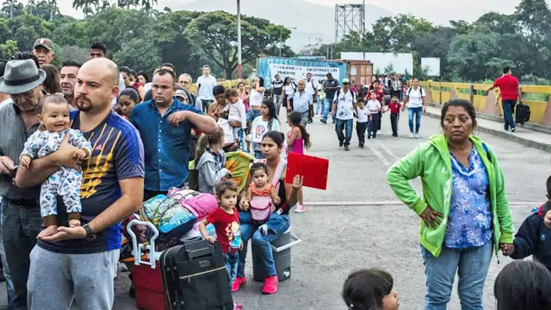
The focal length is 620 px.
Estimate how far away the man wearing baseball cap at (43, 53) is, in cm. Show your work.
Opposite edges: (42, 37), (42, 65)
True span ≈ 32.3 cm
Span in pixels = 65 - 37 = 28 px
Distance from the camera = focal length × true span / span in pixels = 620 × 32.3 / 28 = 715.2 cm
